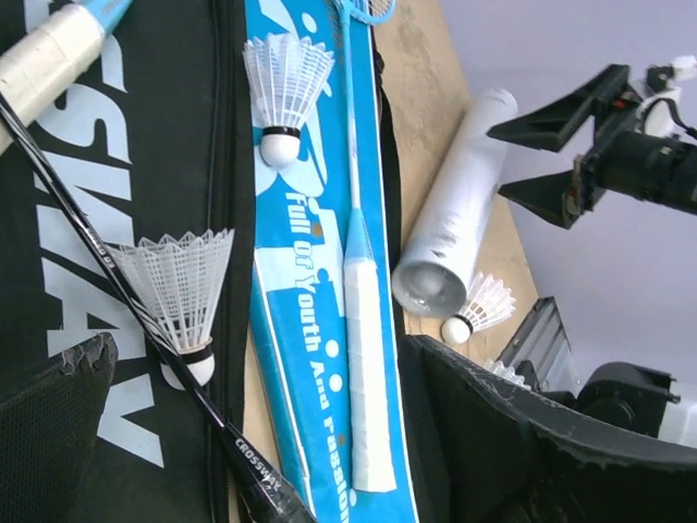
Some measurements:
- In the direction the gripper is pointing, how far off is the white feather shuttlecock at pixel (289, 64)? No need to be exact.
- 22 cm
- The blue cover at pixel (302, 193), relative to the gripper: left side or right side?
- Right
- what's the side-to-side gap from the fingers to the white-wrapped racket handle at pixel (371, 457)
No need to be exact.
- Right by 6 cm
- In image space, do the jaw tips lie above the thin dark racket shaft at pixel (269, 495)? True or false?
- True
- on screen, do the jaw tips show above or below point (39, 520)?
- Above
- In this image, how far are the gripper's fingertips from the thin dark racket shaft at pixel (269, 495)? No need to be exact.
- 11 cm
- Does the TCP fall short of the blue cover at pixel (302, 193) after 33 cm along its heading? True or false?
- False
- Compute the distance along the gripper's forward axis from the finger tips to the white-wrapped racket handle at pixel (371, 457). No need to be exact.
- 4 cm
